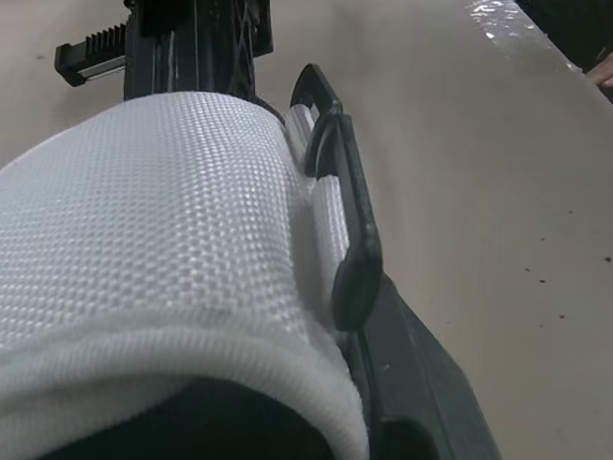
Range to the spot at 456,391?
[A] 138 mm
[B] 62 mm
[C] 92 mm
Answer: B
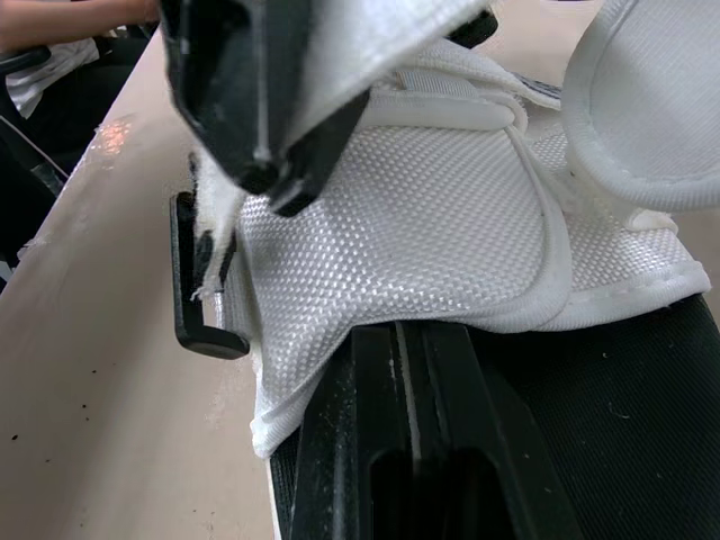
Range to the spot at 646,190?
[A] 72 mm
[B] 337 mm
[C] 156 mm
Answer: A
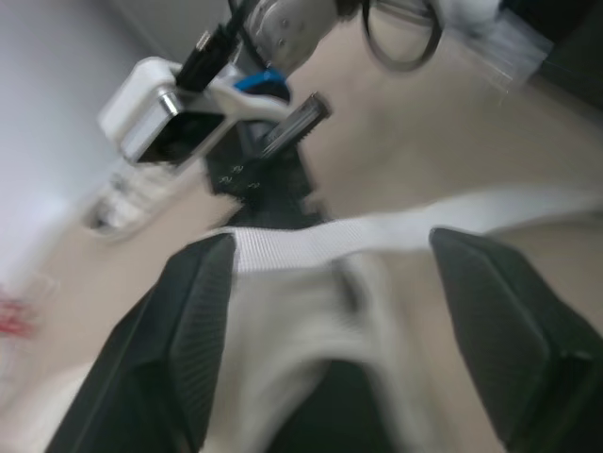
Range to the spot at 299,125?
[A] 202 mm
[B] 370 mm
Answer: A
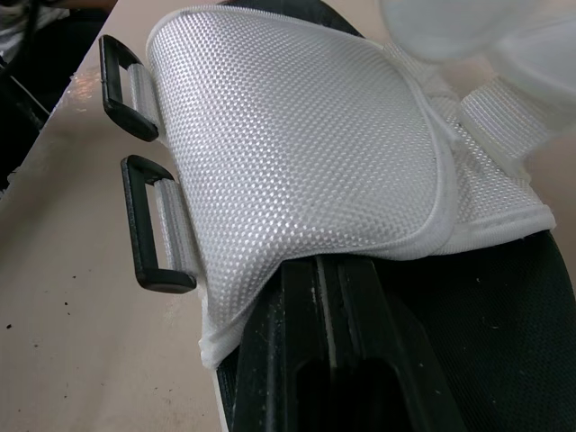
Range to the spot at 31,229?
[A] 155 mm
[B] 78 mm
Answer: A
